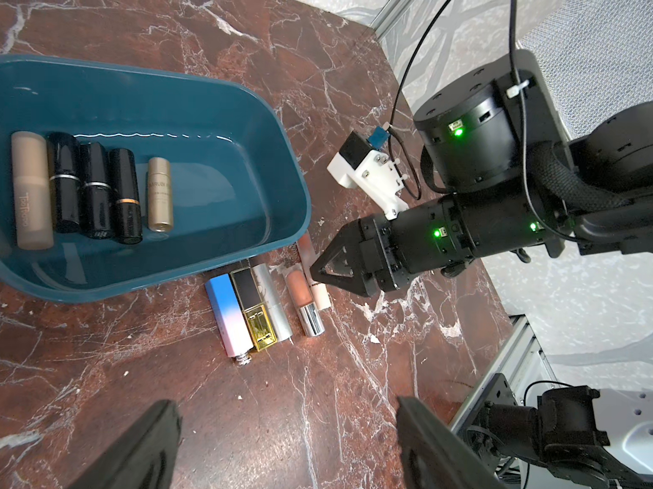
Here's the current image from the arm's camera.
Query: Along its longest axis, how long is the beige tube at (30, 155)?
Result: That's around 86 mm.
